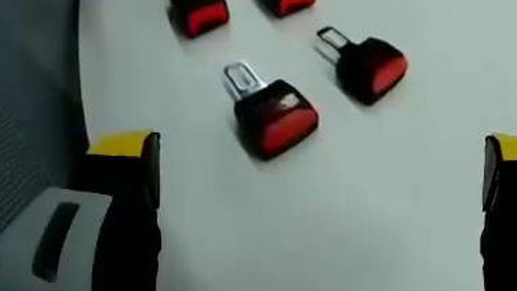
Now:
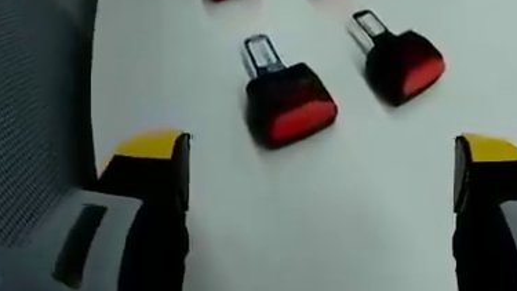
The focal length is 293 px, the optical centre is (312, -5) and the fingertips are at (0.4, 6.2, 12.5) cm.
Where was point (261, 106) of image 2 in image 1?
[250, 123]
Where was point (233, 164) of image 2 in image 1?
[232, 178]
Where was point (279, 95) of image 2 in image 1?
[264, 111]
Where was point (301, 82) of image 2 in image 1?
[282, 96]
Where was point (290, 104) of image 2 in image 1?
[275, 117]
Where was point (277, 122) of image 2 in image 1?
[267, 134]
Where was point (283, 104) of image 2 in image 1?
[270, 118]
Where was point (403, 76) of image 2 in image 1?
[371, 78]
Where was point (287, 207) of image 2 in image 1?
[289, 209]
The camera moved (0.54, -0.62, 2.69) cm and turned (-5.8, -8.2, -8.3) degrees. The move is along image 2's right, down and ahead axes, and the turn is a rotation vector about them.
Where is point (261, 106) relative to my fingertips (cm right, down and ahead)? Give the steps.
Match in image 1: (250, 123)
Lens distortion: too large to triangulate
Depth by eye ≈ 17.3 cm
Right of the camera ≈ -3.2 cm
Down from the camera ≈ 7.0 cm
From the fingertips = (right, down, depth) − fingertips = (-3.2, 7.0, 17.3) − (0.4, 6.2, 12.5) = (-3.6, 0.8, 4.8) cm
Between the fingers? no
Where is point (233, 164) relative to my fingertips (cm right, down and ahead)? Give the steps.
Match in image 1: (232, 178)
Lens distortion: too large to triangulate
Depth by eye ≈ 16.4 cm
Right of the camera ≈ -5.2 cm
Down from the camera ≈ 11.1 cm
From the fingertips = (right, down, depth) − fingertips = (-5.2, 11.1, 16.4) − (0.4, 6.2, 12.5) = (-5.6, 4.9, 3.9) cm
Between the fingers? no
